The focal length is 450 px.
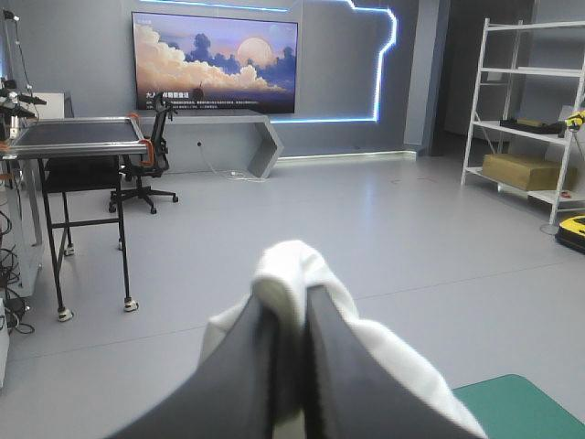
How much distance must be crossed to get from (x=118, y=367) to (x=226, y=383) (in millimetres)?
2035

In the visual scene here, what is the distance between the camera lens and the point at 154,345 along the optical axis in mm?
2004

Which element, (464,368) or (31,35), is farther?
(31,35)

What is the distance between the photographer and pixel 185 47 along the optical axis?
4940 millimetres

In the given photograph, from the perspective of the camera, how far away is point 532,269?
9.033ft

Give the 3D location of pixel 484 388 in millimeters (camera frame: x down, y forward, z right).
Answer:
(361, 861, 370)

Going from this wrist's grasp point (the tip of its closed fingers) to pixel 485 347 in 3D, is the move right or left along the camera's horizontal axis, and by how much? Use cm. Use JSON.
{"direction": "right", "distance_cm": 86.0}

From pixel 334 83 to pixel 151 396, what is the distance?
4605 mm

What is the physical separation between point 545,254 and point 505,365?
4.476 feet

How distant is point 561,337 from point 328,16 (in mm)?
4409

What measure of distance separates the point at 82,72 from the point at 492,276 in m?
4.382

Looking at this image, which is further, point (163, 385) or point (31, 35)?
point (31, 35)

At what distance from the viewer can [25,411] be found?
1638 millimetres

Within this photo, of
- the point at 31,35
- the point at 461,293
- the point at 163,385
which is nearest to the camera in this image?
the point at 163,385

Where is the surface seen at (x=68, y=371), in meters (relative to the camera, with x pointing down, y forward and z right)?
(0.707, 1.846, -0.892)

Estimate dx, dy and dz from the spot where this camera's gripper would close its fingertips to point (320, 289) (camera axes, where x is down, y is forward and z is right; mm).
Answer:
(-9, -8, 6)

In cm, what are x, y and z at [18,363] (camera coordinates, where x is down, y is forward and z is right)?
(69.2, 189.5, -112.1)

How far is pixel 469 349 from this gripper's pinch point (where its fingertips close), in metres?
2.105

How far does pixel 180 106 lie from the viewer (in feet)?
16.597

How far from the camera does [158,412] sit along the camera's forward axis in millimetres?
64

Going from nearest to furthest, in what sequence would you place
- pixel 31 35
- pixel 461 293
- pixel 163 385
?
pixel 163 385
pixel 461 293
pixel 31 35

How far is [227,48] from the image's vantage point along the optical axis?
5090 millimetres

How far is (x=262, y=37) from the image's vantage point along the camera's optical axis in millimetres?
5185

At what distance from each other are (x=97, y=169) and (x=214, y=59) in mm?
2747

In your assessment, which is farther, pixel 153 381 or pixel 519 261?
pixel 519 261

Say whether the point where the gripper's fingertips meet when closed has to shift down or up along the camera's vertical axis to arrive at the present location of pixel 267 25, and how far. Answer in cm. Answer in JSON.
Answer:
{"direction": "up", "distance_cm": 199.1}

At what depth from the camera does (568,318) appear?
2.224 m
